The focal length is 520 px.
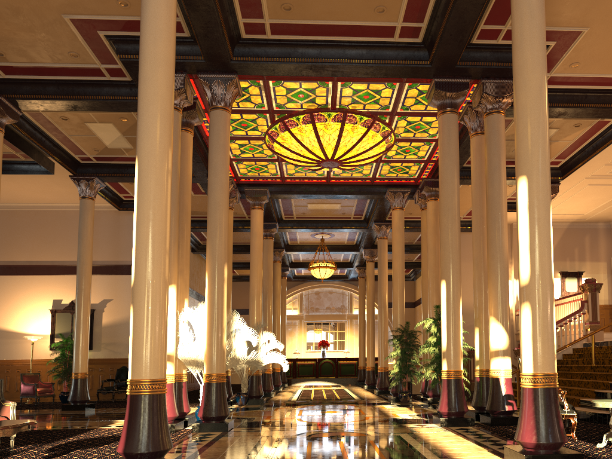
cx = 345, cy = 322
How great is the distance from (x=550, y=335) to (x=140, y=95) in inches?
189

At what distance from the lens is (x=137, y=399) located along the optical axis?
4943 mm

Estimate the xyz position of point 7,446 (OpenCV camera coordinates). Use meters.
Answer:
(-4.54, 1.67, 6.98)

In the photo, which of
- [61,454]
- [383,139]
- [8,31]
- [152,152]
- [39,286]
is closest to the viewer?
[152,152]

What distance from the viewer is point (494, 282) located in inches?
347

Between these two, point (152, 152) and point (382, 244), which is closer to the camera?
point (152, 152)

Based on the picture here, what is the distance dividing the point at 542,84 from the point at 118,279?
48.1ft

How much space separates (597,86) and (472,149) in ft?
8.52

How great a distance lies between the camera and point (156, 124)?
518 cm

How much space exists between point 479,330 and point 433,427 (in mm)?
2162

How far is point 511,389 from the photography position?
341 inches

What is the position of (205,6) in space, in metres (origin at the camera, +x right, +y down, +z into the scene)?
(-1.97, -4.27, 7.03)

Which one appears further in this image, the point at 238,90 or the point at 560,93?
the point at 560,93

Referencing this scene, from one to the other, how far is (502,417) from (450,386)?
0.96 m

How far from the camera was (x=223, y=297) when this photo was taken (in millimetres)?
8542

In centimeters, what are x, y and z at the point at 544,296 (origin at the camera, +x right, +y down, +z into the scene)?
(199, -26, 525)

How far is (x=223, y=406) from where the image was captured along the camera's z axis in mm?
8368

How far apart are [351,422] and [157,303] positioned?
16.7 ft

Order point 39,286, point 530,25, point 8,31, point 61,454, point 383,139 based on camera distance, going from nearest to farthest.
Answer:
point 530,25
point 61,454
point 8,31
point 383,139
point 39,286

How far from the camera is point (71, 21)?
25.5 ft

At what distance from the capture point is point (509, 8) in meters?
7.60

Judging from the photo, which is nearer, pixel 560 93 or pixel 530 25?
pixel 530 25

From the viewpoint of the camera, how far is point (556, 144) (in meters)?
12.4
